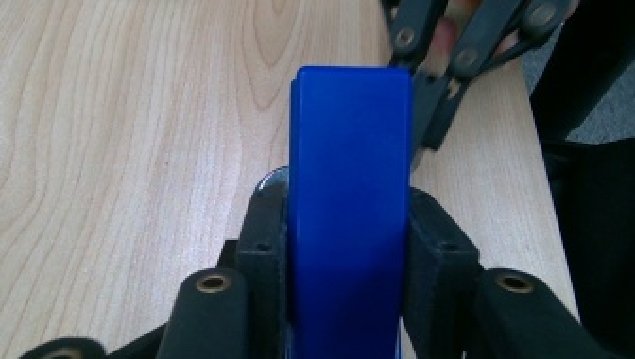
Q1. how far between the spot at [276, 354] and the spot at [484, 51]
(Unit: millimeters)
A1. Around 104mm

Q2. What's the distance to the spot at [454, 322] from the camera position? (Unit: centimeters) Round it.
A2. Around 7cm

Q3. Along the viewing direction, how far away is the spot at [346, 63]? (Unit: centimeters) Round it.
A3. Around 22cm

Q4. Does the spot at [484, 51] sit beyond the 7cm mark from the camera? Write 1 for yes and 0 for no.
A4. 1

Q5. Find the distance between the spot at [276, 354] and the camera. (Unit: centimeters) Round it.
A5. Around 7cm

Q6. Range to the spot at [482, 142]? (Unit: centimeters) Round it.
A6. Around 20cm

